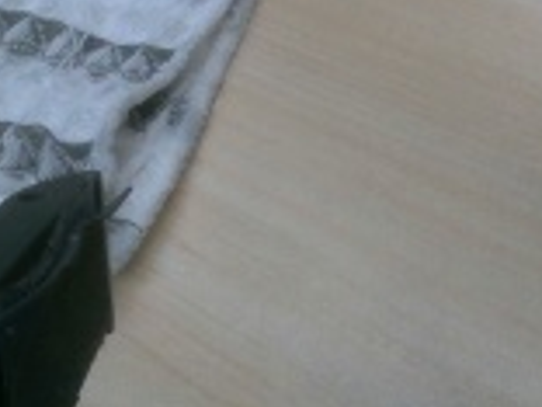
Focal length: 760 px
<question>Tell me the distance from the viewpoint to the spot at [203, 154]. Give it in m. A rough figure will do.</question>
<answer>Roughly 0.17 m from the viewpoint.</answer>
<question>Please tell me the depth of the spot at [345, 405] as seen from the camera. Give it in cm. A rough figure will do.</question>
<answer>Around 14 cm.</answer>
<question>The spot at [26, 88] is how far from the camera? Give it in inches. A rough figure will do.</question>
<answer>Around 7 in.</answer>
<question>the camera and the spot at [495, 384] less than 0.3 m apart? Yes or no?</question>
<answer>Yes.</answer>
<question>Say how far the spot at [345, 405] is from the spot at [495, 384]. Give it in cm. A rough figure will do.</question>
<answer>The distance is about 3 cm.</answer>
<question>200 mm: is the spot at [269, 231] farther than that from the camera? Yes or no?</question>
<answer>No.</answer>
